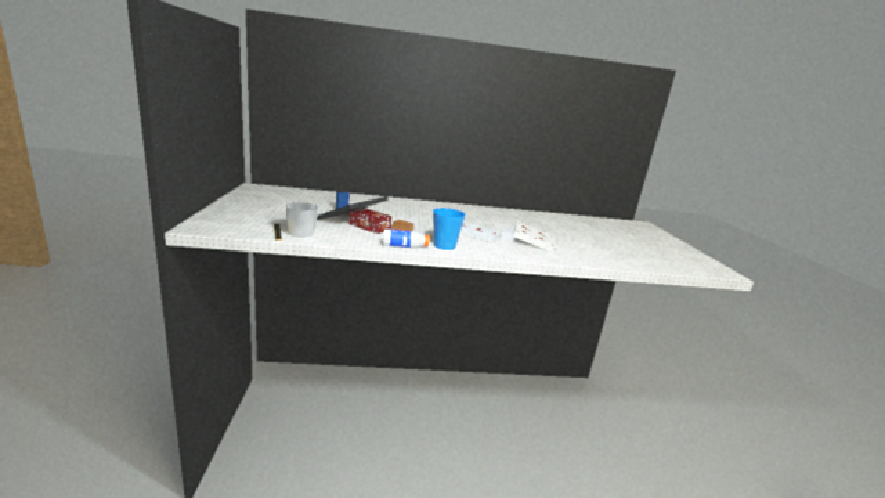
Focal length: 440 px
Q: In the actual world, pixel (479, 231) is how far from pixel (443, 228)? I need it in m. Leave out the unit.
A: 0.174
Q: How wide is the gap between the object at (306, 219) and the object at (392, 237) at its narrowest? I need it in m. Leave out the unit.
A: 0.180
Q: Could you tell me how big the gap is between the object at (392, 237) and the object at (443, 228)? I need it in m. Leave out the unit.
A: 0.016
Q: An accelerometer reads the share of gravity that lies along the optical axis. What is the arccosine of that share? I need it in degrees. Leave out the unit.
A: 70
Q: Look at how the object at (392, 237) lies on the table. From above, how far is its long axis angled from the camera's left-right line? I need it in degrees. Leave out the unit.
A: 6
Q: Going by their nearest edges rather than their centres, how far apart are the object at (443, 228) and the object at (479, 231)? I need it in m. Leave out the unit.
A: 0.093
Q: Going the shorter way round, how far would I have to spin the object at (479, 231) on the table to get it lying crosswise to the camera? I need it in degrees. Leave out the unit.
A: 30
